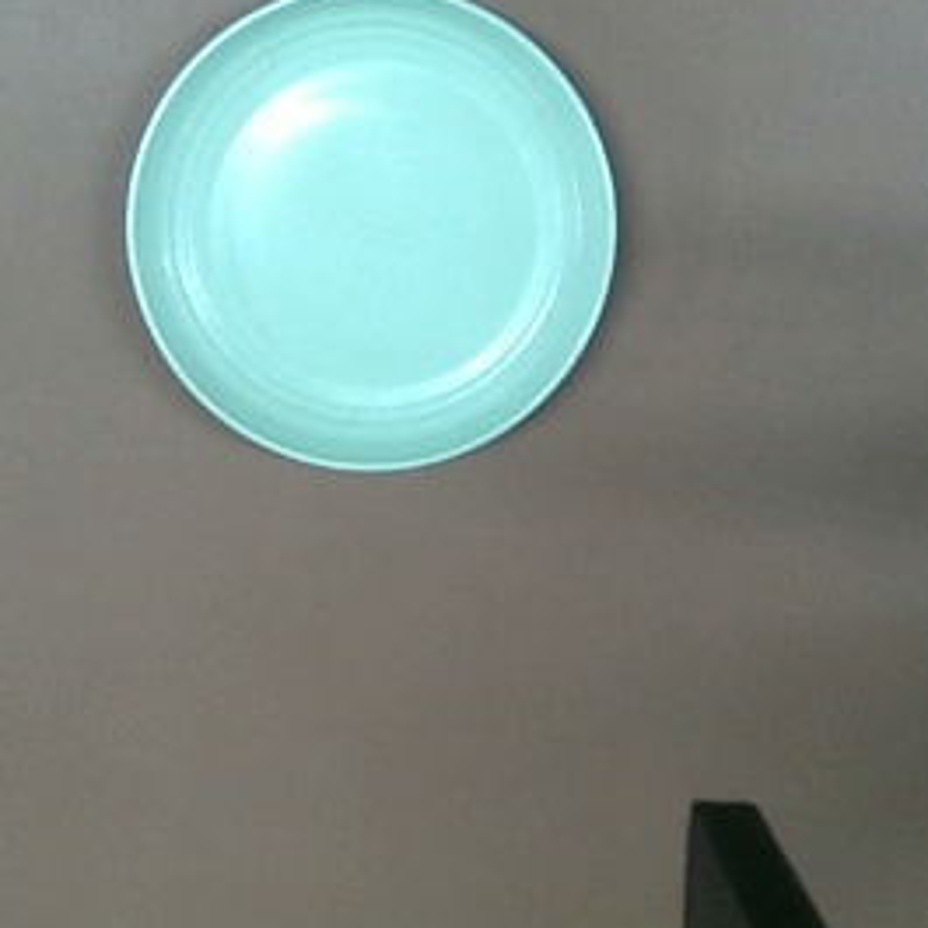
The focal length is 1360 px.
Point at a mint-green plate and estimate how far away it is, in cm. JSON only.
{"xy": [369, 176], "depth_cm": 56.6}
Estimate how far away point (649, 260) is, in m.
0.577
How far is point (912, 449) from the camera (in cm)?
59.2
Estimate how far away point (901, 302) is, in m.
0.579
